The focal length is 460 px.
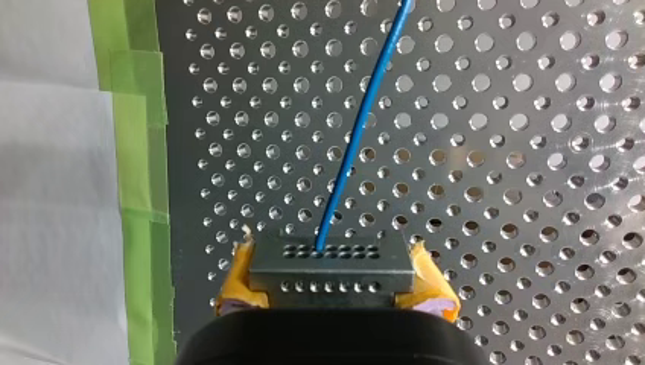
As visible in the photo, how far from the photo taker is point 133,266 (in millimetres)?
342

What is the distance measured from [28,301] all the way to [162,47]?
0.894 feet

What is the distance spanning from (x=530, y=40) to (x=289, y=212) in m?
0.166

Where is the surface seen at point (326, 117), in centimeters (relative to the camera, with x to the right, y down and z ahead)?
(0.1, -4.6, 27.1)

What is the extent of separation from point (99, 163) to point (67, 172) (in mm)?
34

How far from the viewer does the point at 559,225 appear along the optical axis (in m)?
0.250

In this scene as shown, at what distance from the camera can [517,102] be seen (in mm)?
240

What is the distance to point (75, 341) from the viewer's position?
1.278 feet

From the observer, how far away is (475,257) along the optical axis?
0.878 ft

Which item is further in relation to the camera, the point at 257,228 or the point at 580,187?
the point at 257,228

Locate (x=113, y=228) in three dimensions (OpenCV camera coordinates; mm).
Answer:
(-157, 25, 341)

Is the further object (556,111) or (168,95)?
(168,95)

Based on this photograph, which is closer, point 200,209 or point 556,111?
point 556,111

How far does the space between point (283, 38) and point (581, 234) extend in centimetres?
19.8

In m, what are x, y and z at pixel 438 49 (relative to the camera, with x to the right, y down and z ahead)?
(0.061, -0.078, 0.244)

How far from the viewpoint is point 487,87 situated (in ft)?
0.794

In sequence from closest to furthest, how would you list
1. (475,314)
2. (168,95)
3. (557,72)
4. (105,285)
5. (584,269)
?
(557,72)
(584,269)
(475,314)
(168,95)
(105,285)

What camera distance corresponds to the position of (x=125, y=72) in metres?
0.301

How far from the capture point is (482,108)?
0.805 ft

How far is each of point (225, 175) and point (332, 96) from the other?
89 millimetres

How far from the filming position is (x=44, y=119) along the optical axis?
1.096ft

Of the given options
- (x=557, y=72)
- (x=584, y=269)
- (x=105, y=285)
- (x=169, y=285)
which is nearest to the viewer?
(x=557, y=72)

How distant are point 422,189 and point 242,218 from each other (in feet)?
0.391
